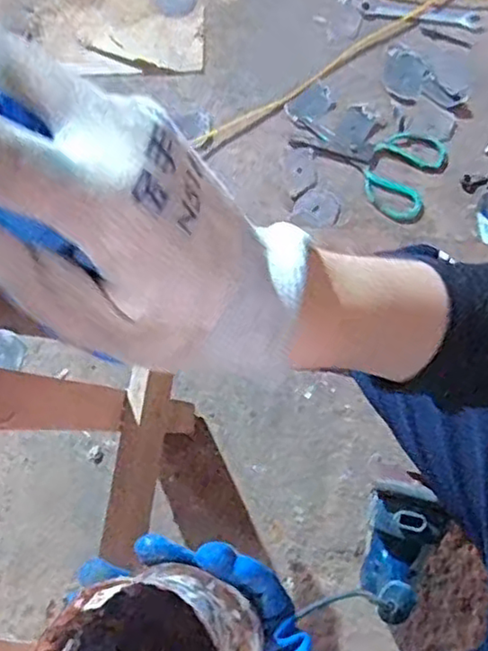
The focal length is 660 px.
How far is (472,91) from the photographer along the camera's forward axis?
1014 millimetres

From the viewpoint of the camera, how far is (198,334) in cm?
20.5

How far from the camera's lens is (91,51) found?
111.7 cm

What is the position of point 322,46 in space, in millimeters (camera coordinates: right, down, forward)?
(128, -439, 1105)

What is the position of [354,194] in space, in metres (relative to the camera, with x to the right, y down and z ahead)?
(0.162, -0.187, 0.975)

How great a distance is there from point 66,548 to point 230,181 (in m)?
0.57

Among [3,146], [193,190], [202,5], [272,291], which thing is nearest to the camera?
[3,146]

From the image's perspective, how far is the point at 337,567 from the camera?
2.659 ft

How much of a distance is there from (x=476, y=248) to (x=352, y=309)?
2.258 feet

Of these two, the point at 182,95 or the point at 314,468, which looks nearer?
the point at 314,468

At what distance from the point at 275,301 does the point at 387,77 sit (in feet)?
2.98

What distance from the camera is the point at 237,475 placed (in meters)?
0.85

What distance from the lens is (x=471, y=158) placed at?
0.98 m

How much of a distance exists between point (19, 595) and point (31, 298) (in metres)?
0.78

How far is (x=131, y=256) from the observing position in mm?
182

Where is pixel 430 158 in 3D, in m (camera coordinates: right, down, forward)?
(0.276, -0.243, 0.989)

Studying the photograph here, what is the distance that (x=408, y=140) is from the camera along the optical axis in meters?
1.00

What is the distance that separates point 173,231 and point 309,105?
35.51 inches

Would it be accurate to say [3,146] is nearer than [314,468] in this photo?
Yes

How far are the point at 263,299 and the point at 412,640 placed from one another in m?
0.71

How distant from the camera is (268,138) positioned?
1.03 m

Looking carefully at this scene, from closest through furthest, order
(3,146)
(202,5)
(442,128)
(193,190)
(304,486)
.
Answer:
(3,146)
(193,190)
(304,486)
(442,128)
(202,5)

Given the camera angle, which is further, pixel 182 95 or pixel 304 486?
pixel 182 95
